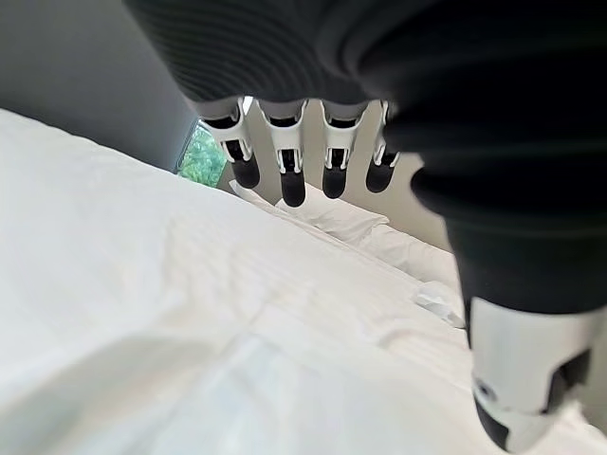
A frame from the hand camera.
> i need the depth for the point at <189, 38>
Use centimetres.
6.9 centimetres
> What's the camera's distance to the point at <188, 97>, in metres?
0.089 metres
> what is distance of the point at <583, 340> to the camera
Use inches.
2.5 inches
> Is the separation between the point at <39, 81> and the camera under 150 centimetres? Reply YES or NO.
YES
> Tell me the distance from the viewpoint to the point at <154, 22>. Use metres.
0.068 metres
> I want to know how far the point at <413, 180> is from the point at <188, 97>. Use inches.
2.8 inches
